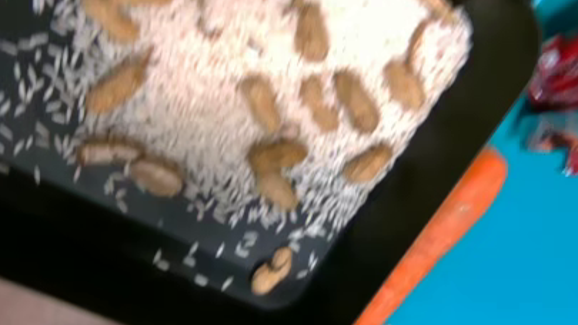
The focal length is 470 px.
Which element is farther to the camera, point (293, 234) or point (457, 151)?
point (293, 234)

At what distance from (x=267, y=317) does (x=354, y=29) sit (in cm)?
14.5

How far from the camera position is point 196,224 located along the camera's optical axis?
218 millimetres

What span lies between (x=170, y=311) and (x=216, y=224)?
48mm

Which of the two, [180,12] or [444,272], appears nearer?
[180,12]

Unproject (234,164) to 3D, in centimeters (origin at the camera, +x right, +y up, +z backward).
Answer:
(-2.4, -0.1, -20.8)

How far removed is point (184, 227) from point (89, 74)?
79mm

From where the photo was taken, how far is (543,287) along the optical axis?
25.1 centimetres

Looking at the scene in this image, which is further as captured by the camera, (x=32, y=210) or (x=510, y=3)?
(x=32, y=210)

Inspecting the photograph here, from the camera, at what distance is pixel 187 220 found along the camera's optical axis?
0.217 m

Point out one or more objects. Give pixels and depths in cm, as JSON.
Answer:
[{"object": "black tray", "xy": [170, 312], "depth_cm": 21.5}]

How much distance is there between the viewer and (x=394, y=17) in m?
0.195

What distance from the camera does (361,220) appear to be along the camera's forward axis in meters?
0.222

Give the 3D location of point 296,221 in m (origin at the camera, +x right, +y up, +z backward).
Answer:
(0.003, -0.029, -0.223)

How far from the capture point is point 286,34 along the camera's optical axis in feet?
0.623

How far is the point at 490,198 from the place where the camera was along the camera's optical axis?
0.204 meters

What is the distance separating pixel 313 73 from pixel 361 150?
0.042 meters

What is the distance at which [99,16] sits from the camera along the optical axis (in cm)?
18.1
